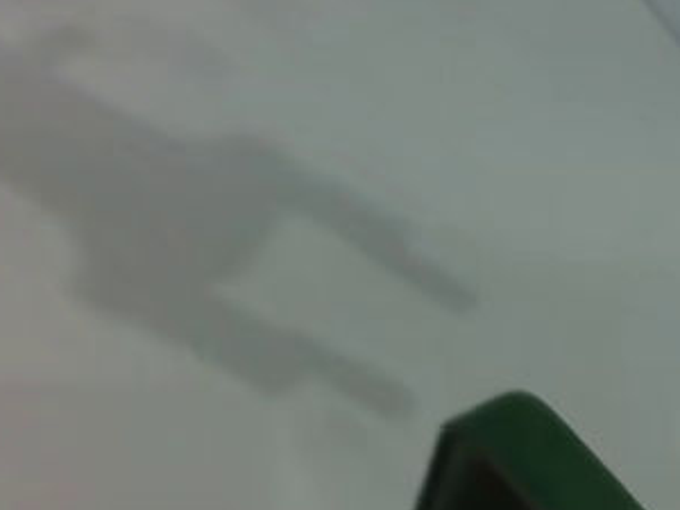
What depth does the camera see the point at <62, 150> at (cm)? Answer in JSON.
Answer:
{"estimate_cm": 39.3}
Which is closer to where the photo was taken from, the point at <103, 497> or the point at <291, 289>? Answer in JSON.
Answer:
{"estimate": "point at <103, 497>"}
Need depth of the point at <669, 334> from the camera. (in cm) Answer in JSON.
Answer:
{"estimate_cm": 44.1}
closer to camera: the point at <82, 443> or the point at <468, 71>? Answer in JSON.
Answer:
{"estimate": "point at <82, 443>"}
What's the range from the camera to the point at <137, 207> (cm)? Answer in JSON.
Answer:
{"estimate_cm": 38.6}
How long would a straight line from the point at <291, 289> to the point at <82, 443> be (cm)? Answer in JSON.
Answer:
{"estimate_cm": 9.0}
